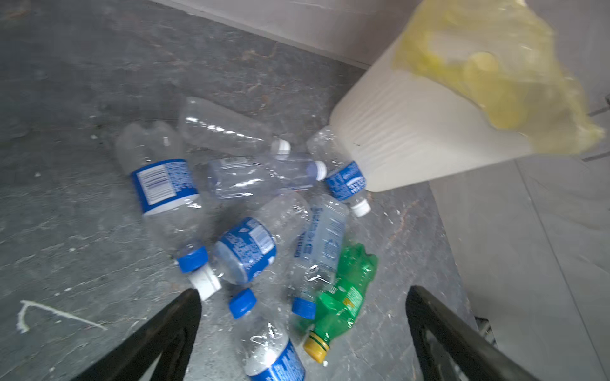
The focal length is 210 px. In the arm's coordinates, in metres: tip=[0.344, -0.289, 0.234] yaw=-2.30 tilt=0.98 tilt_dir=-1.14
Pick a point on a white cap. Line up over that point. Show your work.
White cap: pixel (204, 281)
Spot straight below the gripper: (219, 288)
Error right in the image: about -0.017 m
Error up in the image: about 0.007 m
Image right, in the arm's axes = (cos(yaw), sin(yaw)) = (cos(-2.30), sin(-2.30)) = (-0.666, -0.746)
Image up, in the arm's axes = (-sin(yaw), cos(yaw)) = (0.746, -0.666)
Move = error right * image right + error up * image up = -0.017 * (-0.666, -0.746) + 0.007 * (0.746, -0.666) = (0.017, 0.008) m
New position = tip + move = (0.344, -0.289) + (0.017, 0.008) = (0.361, -0.281) m
Length of the move = sqrt(0.017^2 + 0.008^2) = 0.019 m
Already lined up (within 0.02 m)? 0.019 < 0.02, so yes
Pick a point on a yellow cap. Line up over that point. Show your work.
Yellow cap: pixel (316, 347)
Spot straight below the gripper: (219, 288)
Error right in the image: about 0.127 m
Error up in the image: about -0.065 m
Image right, in the arm's axes = (cos(yaw), sin(yaw)) = (cos(-2.30), sin(-2.30)) = (-0.666, -0.746)
Image up, in the arm's axes = (-sin(yaw), cos(yaw)) = (0.746, -0.666)
Move = error right * image right + error up * image up = 0.127 * (-0.666, -0.746) + (-0.065) * (0.746, -0.666) = (-0.133, -0.051) m
New position = tip + move = (0.344, -0.289) + (-0.133, -0.051) = (0.211, -0.340) m
Length of the move = sqrt((-0.133)^2 + (-0.051)^2) = 0.142 m
Already lined up (within 0.02 m)? 0.142 >= 0.02, so no
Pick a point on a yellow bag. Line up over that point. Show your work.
Yellow bag: pixel (479, 45)
Spot straight below the gripper: (219, 288)
Error right in the image: about 0.174 m
Error up in the image: about 0.210 m
Image right, in the arm's axes = (cos(yaw), sin(yaw)) = (cos(-2.30), sin(-2.30)) = (-0.666, -0.746)
Image up, in the arm's axes = (-sin(yaw), cos(yaw)) = (0.746, -0.666)
Move = error right * image right + error up * image up = 0.174 * (-0.666, -0.746) + 0.210 * (0.746, -0.666) = (0.041, -0.270) m
New position = tip + move = (0.344, -0.289) + (0.041, -0.270) = (0.385, -0.559) m
Length of the move = sqrt(0.041^2 + (-0.270)^2) = 0.273 m
Already lined up (within 0.02 m)? 0.273 >= 0.02, so no
